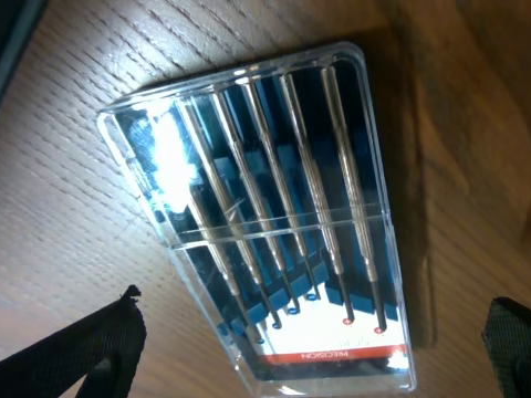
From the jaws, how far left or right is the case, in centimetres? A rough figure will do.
left by 2 cm
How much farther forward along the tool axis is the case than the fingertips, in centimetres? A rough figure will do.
3 cm
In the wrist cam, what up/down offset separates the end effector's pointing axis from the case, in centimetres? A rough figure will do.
up by 4 cm
